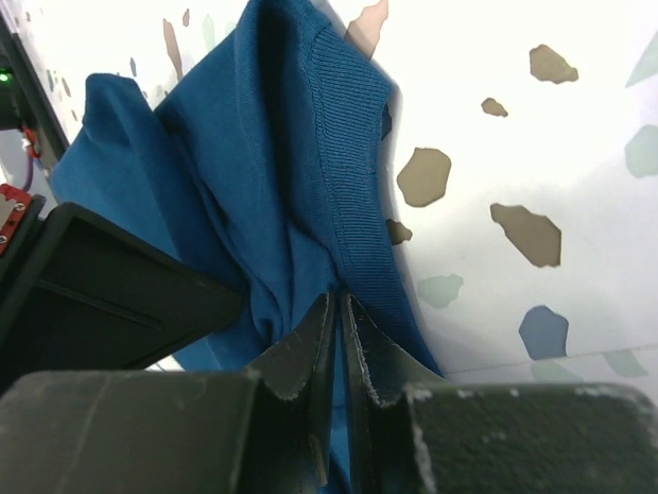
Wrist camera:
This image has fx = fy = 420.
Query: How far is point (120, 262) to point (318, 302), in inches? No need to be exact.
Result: About 3 in apart.
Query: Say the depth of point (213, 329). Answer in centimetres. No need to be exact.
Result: 17 cm or so.
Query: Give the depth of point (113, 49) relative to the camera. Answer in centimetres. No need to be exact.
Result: Looks like 24 cm.
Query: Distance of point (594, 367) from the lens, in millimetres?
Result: Approximately 93 mm.
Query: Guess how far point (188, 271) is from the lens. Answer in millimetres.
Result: Point (188, 271) sits about 158 mm away.
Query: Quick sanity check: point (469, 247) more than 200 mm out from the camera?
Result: no
